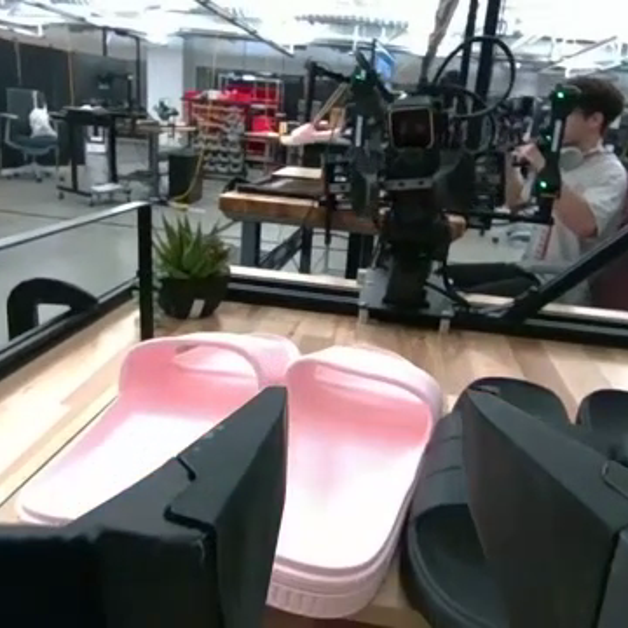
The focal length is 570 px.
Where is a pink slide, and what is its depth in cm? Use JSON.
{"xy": [194, 374], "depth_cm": 36.3}
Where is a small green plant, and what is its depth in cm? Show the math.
Position in the image: (191, 250)
Edges: (191, 225), (191, 278)
Span in the image = 278 - 225 = 53 px
Physical span ≈ 6.3 cm
Depth = focal length · physical span / span in the image = 570 · 6.3 / 53 = 67.8 cm
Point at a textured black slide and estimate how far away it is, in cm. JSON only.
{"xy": [445, 578], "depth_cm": 24.1}
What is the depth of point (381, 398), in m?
0.343
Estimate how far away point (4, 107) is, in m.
4.558
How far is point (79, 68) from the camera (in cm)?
450.7
